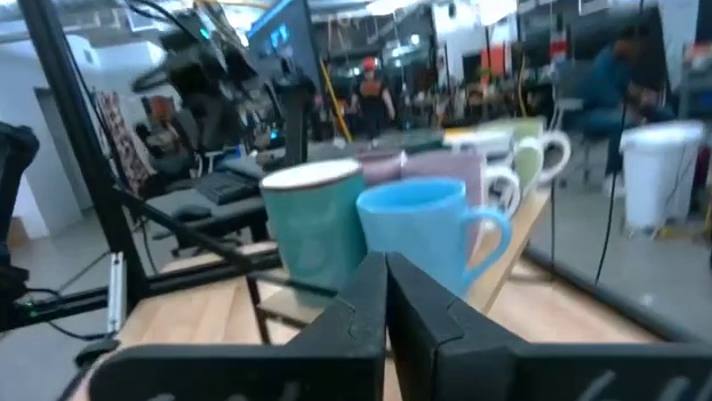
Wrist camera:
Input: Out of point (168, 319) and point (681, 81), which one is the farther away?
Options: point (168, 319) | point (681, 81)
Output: point (681, 81)
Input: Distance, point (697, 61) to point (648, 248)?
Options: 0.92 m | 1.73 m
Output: 1.73 m
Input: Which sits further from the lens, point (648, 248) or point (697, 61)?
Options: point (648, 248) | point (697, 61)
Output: point (697, 61)
